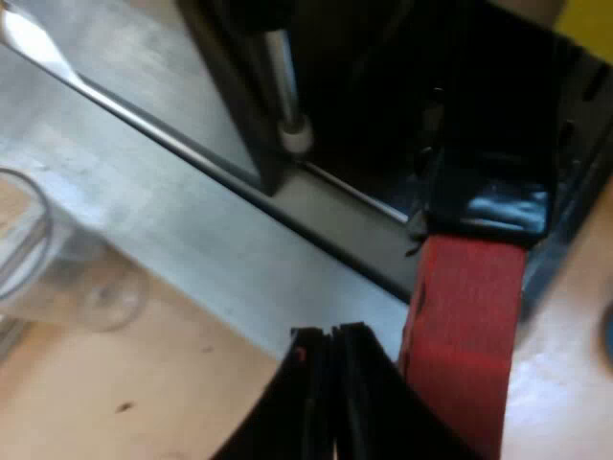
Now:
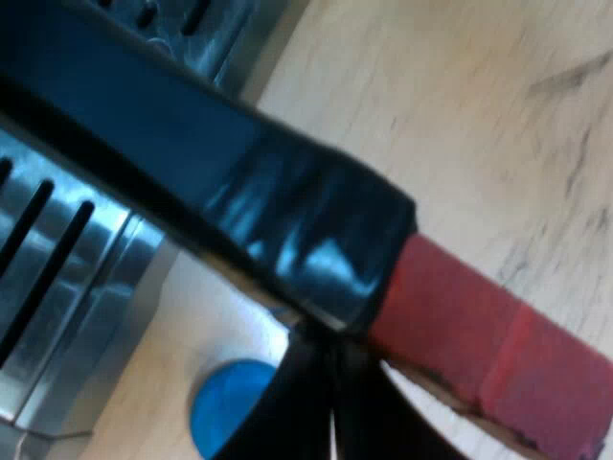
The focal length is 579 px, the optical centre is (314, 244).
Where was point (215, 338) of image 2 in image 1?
out of view
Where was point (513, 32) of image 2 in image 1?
out of view
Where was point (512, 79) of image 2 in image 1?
out of view
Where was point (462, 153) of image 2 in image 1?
out of view
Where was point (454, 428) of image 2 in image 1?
out of view
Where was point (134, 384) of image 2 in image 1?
[558, 288]
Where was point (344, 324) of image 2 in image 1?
moved
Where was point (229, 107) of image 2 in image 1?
moved
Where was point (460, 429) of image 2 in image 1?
out of view
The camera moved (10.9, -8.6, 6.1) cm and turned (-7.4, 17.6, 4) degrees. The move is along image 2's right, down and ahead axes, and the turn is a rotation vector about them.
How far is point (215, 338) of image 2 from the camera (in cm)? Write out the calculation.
In image 1: out of view, so can't triangulate
Depth ≈ 27.2 cm
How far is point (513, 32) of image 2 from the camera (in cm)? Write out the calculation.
In image 1: out of view, so can't triangulate
Depth ≈ 32.7 cm
